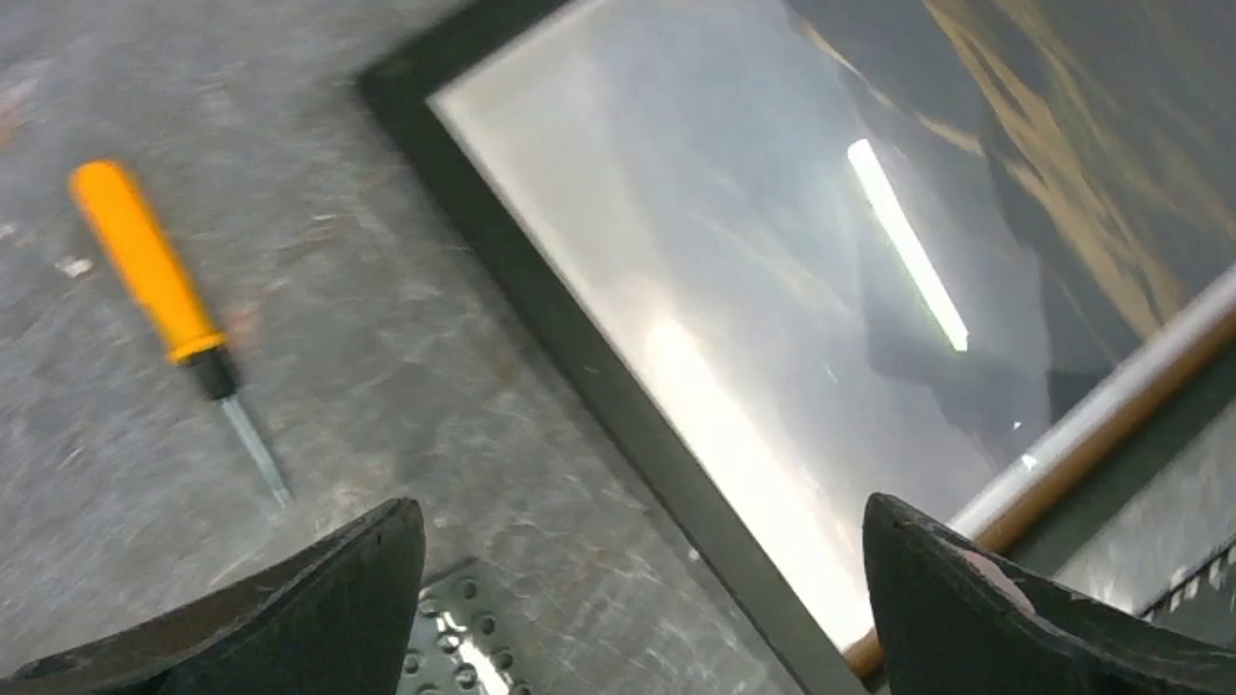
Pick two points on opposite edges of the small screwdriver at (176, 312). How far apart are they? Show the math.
True size ≈ 13.5 cm
Endpoints: (87, 162), (289, 502)
Apparent size = sqrt((289 - 87)^2 + (502 - 162)^2) = 395 px
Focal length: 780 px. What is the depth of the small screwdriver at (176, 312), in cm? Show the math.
Distance from the camera = focal length * true size / apparent size = 780 * 13.5 / 395 = 26.7 cm
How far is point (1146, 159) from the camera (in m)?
0.381
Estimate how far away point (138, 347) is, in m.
0.281
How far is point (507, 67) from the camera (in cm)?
30.6
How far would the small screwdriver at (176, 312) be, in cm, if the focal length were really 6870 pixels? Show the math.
Distance from the camera = focal length * true size / apparent size = 6870 * 13.5 / 395 = 234.8 cm
